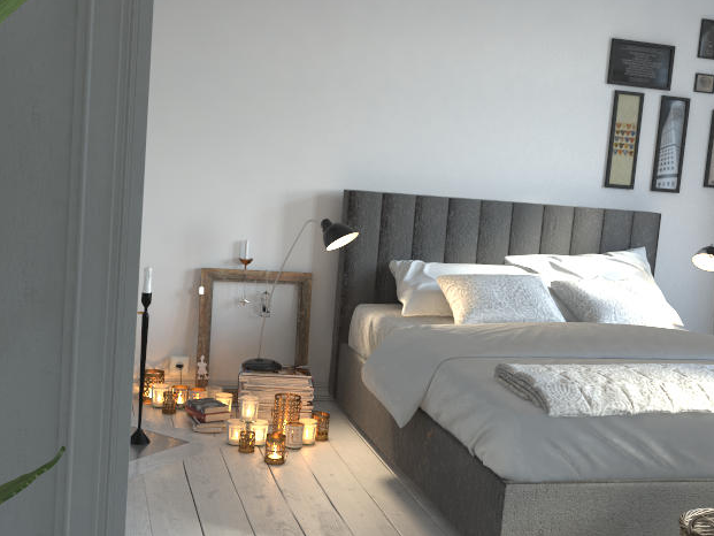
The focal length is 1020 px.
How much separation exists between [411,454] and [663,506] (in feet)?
3.35

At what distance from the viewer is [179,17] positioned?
4.66 m

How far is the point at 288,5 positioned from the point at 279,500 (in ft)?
7.75

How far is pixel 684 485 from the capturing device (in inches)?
121

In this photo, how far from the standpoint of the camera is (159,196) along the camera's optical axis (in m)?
4.75

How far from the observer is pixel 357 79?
4.90 m

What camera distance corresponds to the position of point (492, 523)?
9.88 ft

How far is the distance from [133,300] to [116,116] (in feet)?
0.62

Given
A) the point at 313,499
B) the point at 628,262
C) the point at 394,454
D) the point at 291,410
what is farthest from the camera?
the point at 628,262

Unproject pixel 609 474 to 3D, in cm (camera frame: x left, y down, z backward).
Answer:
(-76, 62, -303)

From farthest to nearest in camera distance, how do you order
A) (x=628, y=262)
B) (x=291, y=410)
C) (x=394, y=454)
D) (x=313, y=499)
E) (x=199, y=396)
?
1. (x=628, y=262)
2. (x=199, y=396)
3. (x=291, y=410)
4. (x=394, y=454)
5. (x=313, y=499)

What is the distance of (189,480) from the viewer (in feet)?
12.2

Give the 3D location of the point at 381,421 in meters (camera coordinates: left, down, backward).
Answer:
(-0.10, 0.63, -4.16)

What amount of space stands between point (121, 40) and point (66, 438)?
0.41 m

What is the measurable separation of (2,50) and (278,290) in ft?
12.9

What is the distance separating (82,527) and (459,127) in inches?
164

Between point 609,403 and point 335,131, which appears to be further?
point 335,131

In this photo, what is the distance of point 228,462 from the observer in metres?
3.95

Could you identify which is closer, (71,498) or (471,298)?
(71,498)

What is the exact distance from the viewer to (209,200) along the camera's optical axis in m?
4.80

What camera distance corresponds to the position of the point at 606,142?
17.3 feet

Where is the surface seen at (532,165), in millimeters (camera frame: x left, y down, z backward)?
(-901, -527, -5189)
